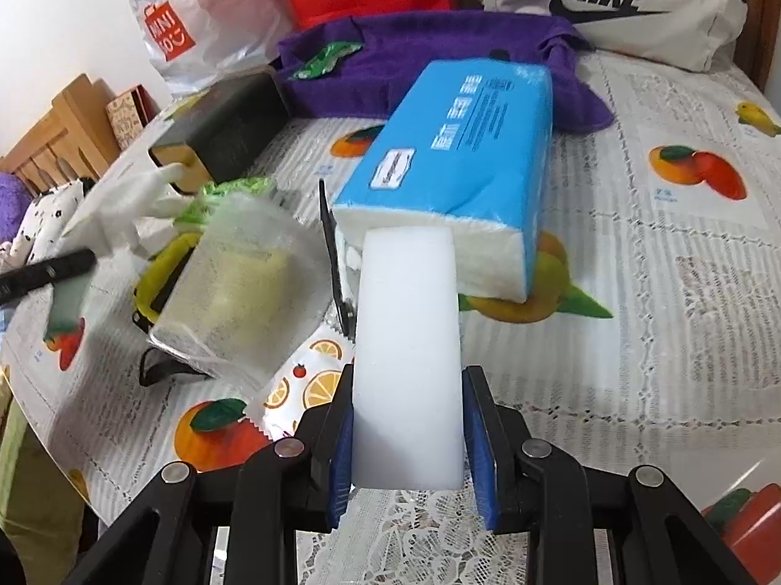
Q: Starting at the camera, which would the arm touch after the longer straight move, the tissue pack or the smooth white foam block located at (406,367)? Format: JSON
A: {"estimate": "the tissue pack"}
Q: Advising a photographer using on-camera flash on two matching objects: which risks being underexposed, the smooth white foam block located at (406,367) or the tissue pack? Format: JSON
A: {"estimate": "the tissue pack"}
